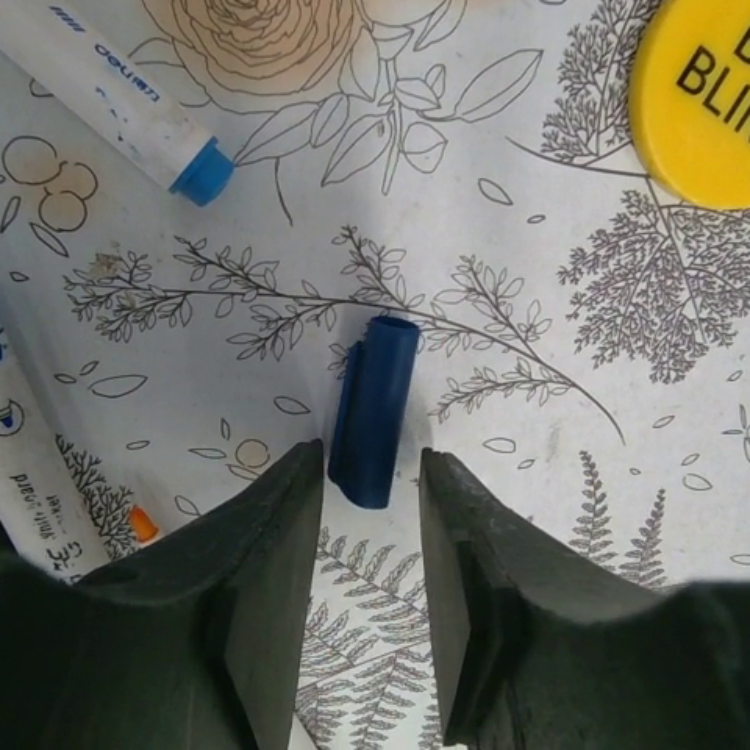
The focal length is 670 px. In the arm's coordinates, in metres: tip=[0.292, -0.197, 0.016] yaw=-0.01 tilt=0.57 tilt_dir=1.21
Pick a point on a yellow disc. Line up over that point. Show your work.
Yellow disc: at (746, 63)
Where the gripper would land: (365, 466)
Error right in the picture ~ 0.079 m
Error up in the picture ~ 0.084 m
Picture right, in the arm's axes = (cos(yaw), sin(yaw)) = (cos(-0.01), sin(-0.01)) = (1.000, -0.010)
Picture up, in the arm's axes = (-sin(yaw), cos(yaw)) = (0.010, 1.000)
Move = error right * picture right + error up * picture up = 0.079 * (1.000, -0.010) + 0.084 * (0.010, 1.000) = (0.080, 0.083) m
Target = tip + move = (0.292, -0.197) + (0.080, 0.083) = (0.372, -0.114) m
Distance to move = sqrt(0.080**2 + 0.083**2) = 0.115 m
Already lined up (within 0.02 m)? 0.115 >= 0.02, so no
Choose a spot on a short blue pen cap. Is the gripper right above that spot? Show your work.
Short blue pen cap: at (378, 367)
Where the gripper would land: (365, 466)
Error right in the picture ~ 0.003 m
Error up in the picture ~ 0.024 m
Picture right, in the arm's axes = (cos(yaw), sin(yaw)) = (cos(-0.01), sin(-0.01)) = (1.000, -0.010)
Picture up, in the arm's axes = (-sin(yaw), cos(yaw)) = (0.010, 1.000)
Move = error right * picture right + error up * picture up = 0.003 * (1.000, -0.010) + 0.024 * (0.010, 1.000) = (0.003, 0.024) m
Target = tip + move = (0.292, -0.197) + (0.003, 0.024) = (0.295, -0.173) m
Distance to move = sqrt(0.003**2 + 0.024**2) = 0.024 m
Lined up (within 0.02 m)? 0.024 >= 0.02, so no
